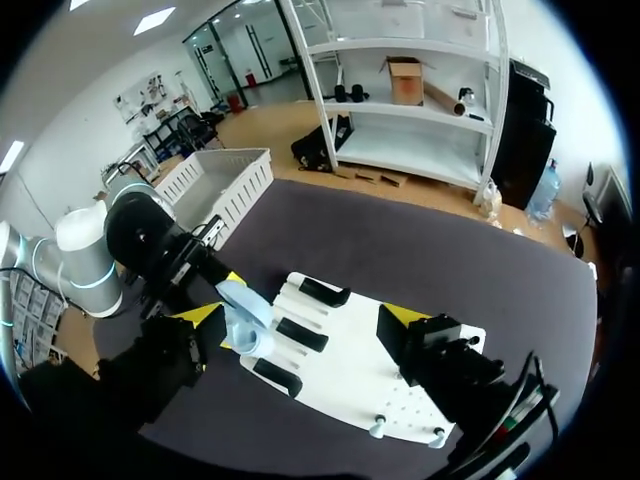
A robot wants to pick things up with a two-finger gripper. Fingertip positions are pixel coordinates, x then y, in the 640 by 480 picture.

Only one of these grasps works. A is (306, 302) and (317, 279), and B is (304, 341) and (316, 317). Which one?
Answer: A

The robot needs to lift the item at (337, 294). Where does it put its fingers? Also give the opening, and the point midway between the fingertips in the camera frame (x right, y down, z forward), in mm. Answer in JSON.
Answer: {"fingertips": [[319, 311], [333, 282]], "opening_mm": 43, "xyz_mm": [24, 83, 267]}

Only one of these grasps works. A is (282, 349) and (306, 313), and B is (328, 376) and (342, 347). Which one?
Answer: A

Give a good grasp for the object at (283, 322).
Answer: [[297, 351], [313, 322]]

